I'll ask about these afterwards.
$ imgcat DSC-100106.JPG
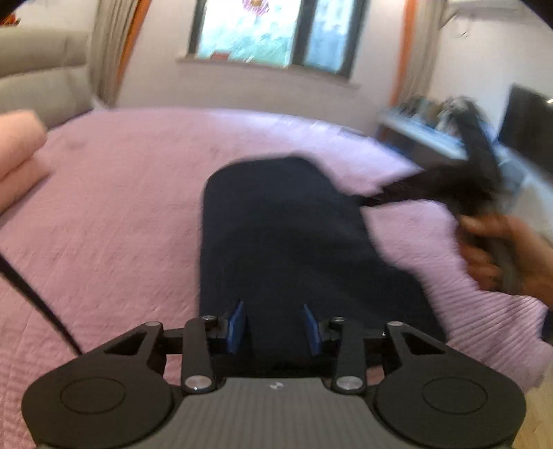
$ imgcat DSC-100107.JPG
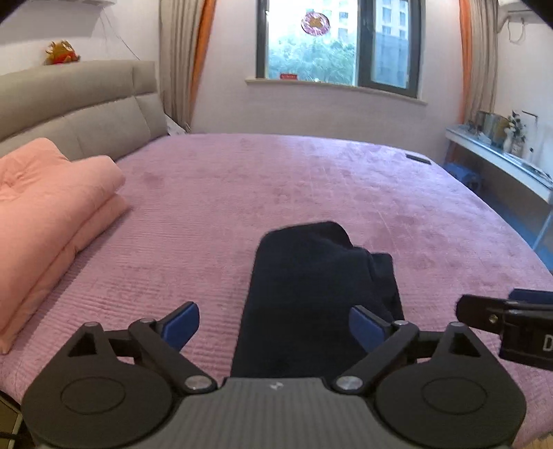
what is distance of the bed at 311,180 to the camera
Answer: Around 92.5 centimetres
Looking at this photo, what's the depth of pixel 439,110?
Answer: Around 183.3 centimetres
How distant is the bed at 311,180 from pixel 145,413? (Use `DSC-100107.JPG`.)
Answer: Around 93.4 centimetres
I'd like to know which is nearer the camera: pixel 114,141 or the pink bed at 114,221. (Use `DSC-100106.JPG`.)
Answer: The pink bed at 114,221
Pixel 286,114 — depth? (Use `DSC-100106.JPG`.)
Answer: Around 209.2 centimetres
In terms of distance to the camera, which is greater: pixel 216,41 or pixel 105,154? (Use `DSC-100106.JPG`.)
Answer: Pixel 216,41
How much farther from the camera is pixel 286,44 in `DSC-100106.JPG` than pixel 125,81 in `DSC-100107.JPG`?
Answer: 63.4 centimetres
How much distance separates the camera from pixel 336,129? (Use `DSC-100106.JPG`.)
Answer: Around 154.2 centimetres
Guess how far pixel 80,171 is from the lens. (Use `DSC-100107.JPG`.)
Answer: Around 52.2 centimetres
